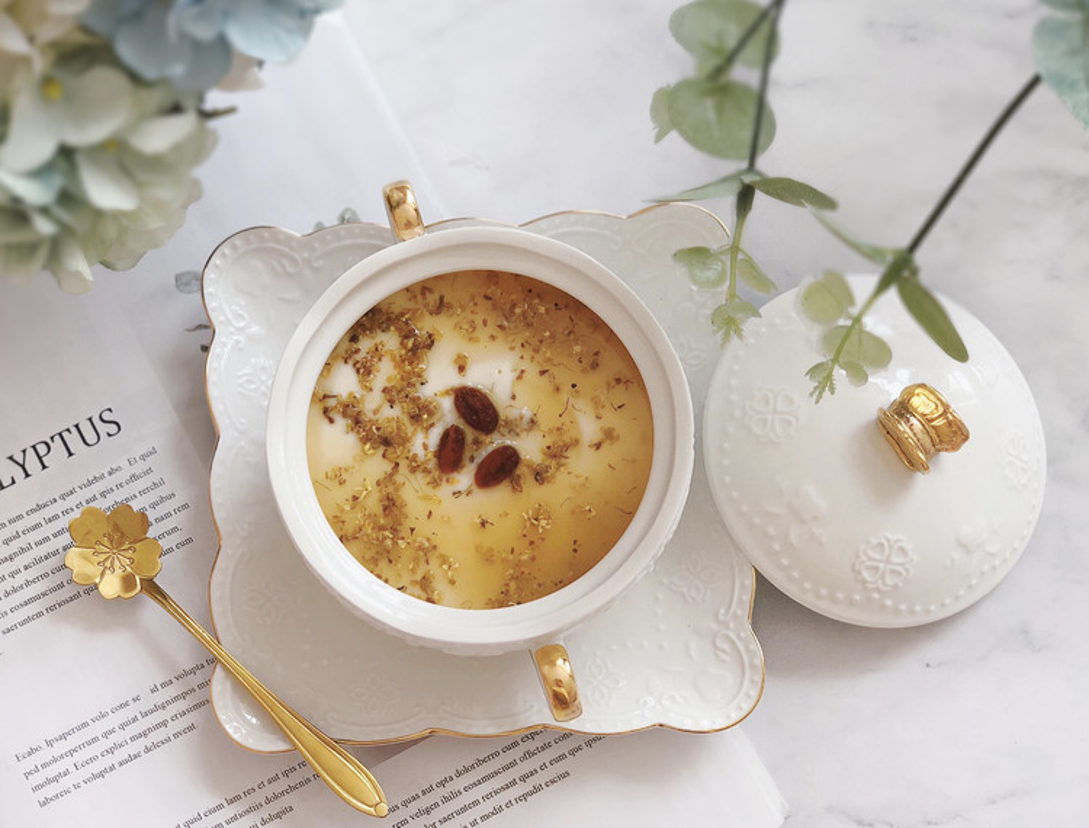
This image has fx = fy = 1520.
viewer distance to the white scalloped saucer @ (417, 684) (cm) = 44.5
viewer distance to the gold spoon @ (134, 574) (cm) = 44.8
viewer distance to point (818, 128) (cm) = 48.5
